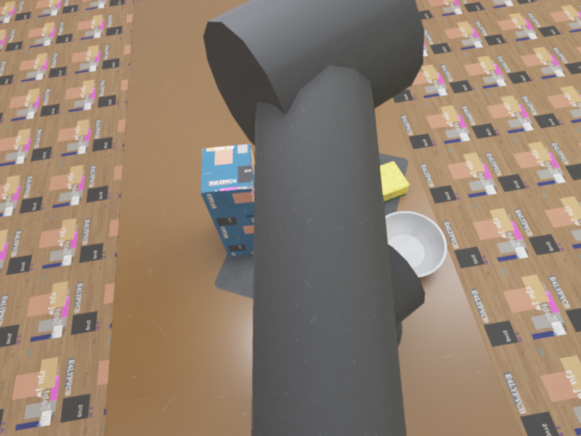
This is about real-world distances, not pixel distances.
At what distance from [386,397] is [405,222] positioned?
544 millimetres

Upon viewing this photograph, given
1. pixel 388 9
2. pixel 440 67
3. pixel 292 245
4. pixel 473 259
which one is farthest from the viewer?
pixel 440 67

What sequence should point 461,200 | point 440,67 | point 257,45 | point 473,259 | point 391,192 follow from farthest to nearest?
point 440,67 > point 461,200 > point 473,259 > point 391,192 > point 257,45

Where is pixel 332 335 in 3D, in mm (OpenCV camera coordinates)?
(20, 56, 200)

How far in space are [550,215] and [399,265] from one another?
4.788 feet

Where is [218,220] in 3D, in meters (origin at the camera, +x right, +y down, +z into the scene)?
(-0.106, 0.004, 0.619)

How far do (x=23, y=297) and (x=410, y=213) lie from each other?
5.100 ft

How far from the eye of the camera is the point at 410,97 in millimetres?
2010

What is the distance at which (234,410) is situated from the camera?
0.598m

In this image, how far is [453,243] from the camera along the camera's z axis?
1.605m

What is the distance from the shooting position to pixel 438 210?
1.682 meters

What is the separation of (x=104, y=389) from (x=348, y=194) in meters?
1.482

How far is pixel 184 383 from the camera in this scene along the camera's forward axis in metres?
0.622

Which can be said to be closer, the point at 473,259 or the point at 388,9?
the point at 388,9

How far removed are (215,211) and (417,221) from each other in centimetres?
34.3

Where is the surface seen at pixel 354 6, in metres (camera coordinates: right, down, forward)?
(0.039, -0.130, 0.256)

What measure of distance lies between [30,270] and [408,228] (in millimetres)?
1567

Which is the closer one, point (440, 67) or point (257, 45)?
point (257, 45)

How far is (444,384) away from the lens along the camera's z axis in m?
0.598

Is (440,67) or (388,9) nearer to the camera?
(388,9)

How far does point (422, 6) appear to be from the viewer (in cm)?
235.8

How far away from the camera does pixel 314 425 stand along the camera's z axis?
0.187 meters

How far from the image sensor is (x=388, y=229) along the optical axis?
0.714m
